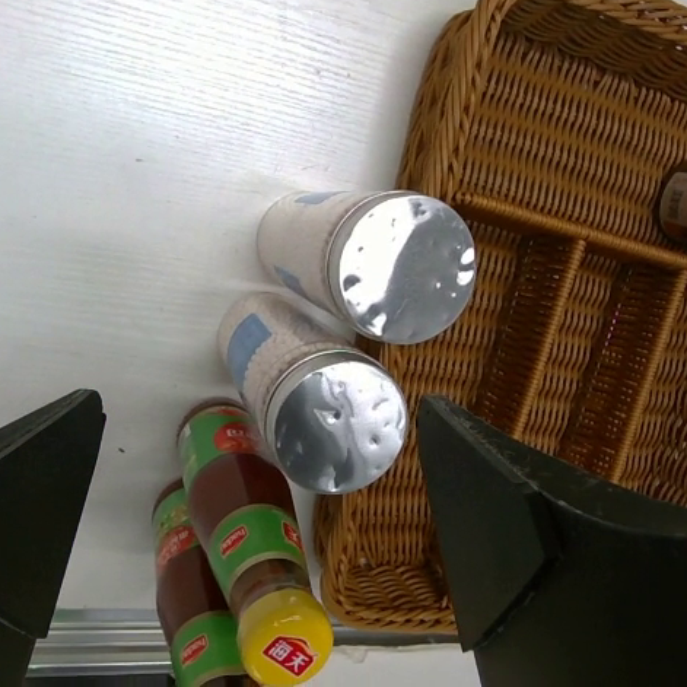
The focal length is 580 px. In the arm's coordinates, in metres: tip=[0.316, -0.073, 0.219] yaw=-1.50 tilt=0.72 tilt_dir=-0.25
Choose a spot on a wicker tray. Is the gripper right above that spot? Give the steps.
Wicker tray: at (600, 344)
Going straight down, the gripper lands at: (179, 299)
Offset right in the picture ≈ 0.300 m
Offset up in the picture ≈ -0.040 m
Picture right, in the arm's axes = (cos(yaw), sin(yaw)) = (cos(-1.50), sin(-1.50)) = (0.071, -0.997)
Picture up, in the arm's axes = (-sin(yaw), cos(yaw)) = (0.997, 0.071)
Move = offset right · picture right + offset up · picture up = 0.300 · (0.071, -0.997) + (-0.040) · (0.997, 0.071) = (-0.019, -0.302) m
New position = tip + move = (0.316, -0.073) + (-0.019, -0.302) = (0.297, -0.375) m
Distance to move = √((-0.019)² + (-0.302)²) = 0.303 m
Lined up (within 0.02 m)? 0.303 ≥ 0.02, so no
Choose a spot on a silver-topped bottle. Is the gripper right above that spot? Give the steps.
Silver-topped bottle: at (382, 260)
Going straight down, the gripper lands at: (179, 299)
Offset right in the picture ≈ 0.062 m
Offset up in the picture ≈ 0.034 m
Picture right, in the arm's axes = (cos(yaw), sin(yaw)) = (cos(-1.50), sin(-1.50)) = (0.071, -0.997)
Picture up, in the arm's axes = (-sin(yaw), cos(yaw)) = (0.997, 0.071)
Move = offset right · picture right + offset up · picture up = 0.062 · (0.071, -0.997) + 0.034 · (0.997, 0.071) = (0.038, -0.059) m
New position = tip + move = (0.316, -0.073) + (0.038, -0.059) = (0.354, -0.132) m
Distance to move = √(0.038² + (-0.059)²) = 0.070 m
Lined up (within 0.02 m)? 0.070 ≥ 0.02, so no
